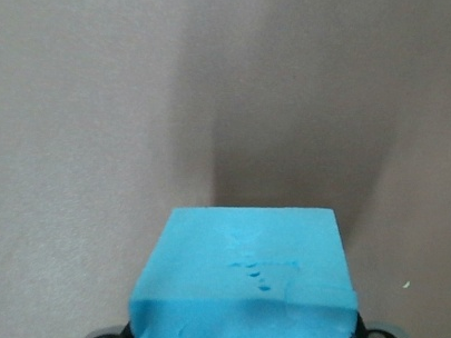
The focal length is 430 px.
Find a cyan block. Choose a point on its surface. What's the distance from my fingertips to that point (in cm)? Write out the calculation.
Where the fingertips would meet: at (251, 296), depth ≈ 16.4 cm
Cyan block: at (244, 299), depth ≈ 11.3 cm
Ahead = object depth - fingertip depth = 11.3 - 16.4 = -5.1 cm
Right of the fingertips ≈ 0.2 cm
Down from the fingertips ≈ -1.8 cm
Straight-line distance = √(ahead² + right² + down²) = √((-5.1)² + 0.2² + (-1.8)²) = 5.4 cm
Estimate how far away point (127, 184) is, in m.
0.194
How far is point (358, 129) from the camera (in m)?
0.204
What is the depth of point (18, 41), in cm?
17.4
